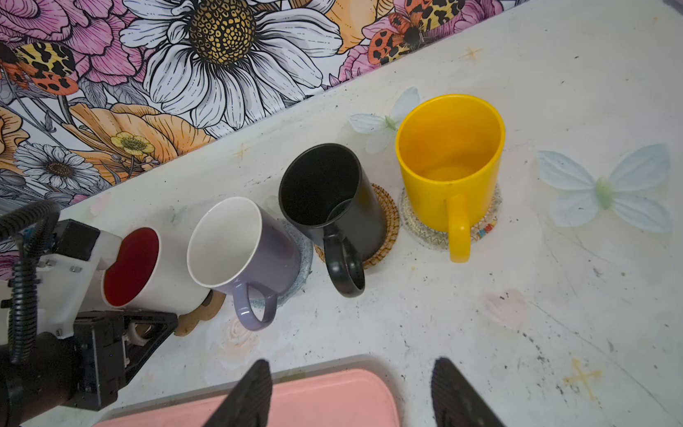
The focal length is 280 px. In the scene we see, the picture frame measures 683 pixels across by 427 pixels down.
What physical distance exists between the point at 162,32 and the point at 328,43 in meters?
0.23

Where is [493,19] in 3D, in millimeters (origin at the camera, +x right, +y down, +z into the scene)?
(220, -261, 394)

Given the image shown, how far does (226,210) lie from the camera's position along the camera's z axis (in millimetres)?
299

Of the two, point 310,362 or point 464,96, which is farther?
point 310,362

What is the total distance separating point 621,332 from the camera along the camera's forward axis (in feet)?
0.68

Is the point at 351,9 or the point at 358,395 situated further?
the point at 351,9

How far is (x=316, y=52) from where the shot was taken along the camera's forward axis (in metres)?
0.44

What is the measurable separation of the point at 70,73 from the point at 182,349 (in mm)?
409

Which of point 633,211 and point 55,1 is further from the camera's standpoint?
point 55,1

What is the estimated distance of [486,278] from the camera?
0.26m

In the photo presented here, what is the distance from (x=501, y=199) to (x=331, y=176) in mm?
176

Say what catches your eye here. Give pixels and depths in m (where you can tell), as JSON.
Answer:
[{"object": "grey-blue coaster", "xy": [305, 253], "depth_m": 0.336}, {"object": "lavender cup", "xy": [241, 249]}, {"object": "yellow cup", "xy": [451, 160]}, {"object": "salmon-pink tray", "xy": [305, 416], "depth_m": 0.260}, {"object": "black cup", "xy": [331, 194]}, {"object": "tan paw-print coaster", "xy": [201, 315], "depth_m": 0.354}]

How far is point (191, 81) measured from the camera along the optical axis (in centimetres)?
45.1

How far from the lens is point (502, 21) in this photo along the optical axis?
38.6 centimetres

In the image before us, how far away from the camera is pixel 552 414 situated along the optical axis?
0.660 ft

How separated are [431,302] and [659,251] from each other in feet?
0.62

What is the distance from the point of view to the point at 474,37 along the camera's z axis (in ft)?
1.29

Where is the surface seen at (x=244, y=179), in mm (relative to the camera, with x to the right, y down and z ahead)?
(-152, -49, 441)
